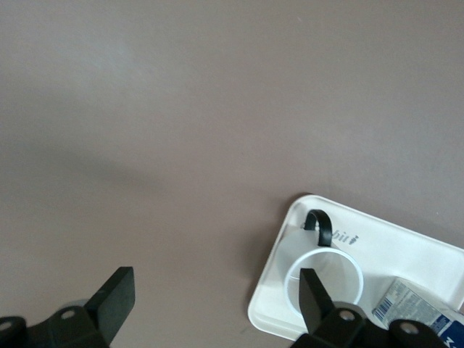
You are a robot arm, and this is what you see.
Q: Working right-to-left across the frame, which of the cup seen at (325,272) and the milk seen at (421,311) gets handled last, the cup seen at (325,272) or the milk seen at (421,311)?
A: the cup
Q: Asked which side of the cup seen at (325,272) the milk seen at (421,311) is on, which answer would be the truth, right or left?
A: right
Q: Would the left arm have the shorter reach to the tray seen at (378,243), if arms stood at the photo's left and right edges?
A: no
